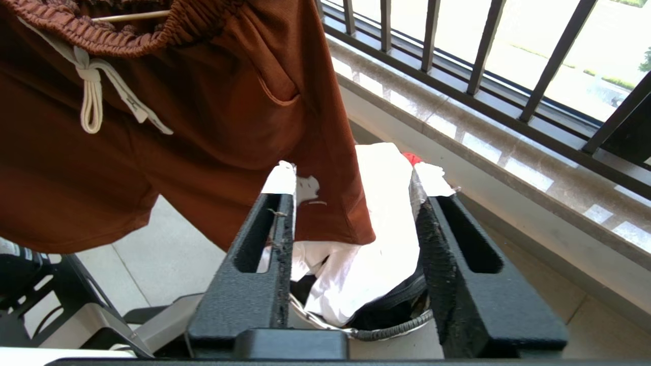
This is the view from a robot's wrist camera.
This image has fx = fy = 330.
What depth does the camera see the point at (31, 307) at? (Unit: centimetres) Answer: 53.1 cm, roughly.
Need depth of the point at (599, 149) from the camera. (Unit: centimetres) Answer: Roughly 61.7 cm from the viewpoint.
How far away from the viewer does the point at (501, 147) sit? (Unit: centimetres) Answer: Roughly 71.2 cm from the viewpoint.
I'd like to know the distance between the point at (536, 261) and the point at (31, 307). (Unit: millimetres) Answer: Somewhere around 1066 mm.
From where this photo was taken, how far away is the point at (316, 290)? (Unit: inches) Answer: About 23.7 in.
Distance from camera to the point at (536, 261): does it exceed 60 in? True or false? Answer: false
